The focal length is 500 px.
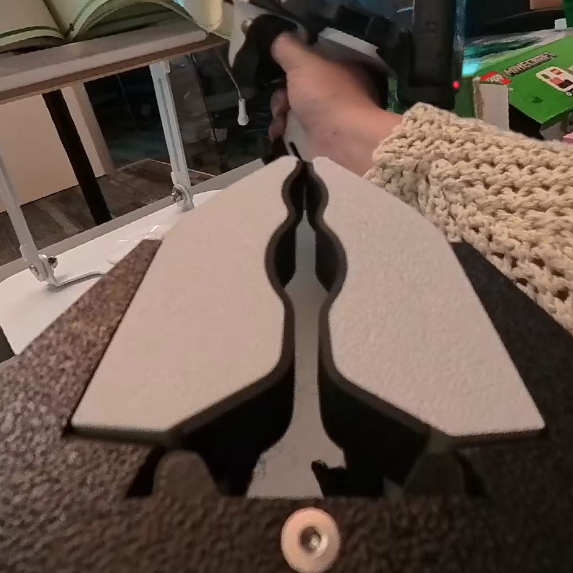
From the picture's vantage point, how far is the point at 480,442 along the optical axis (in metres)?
0.066

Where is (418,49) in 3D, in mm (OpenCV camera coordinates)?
(76, -133, 257)

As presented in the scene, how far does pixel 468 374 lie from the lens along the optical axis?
0.073 metres

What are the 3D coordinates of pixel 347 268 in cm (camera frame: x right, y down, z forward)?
(1.2, -0.4, 9.1)

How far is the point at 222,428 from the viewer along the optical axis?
0.071 metres

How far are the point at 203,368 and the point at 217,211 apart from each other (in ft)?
0.130

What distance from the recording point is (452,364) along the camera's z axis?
0.074 m

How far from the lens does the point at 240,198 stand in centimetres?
10.7

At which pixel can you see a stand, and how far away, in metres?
(73, 54), 0.302 metres

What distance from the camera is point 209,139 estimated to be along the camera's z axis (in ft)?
11.728

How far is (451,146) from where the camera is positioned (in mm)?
192

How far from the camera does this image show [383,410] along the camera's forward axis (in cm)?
7.0
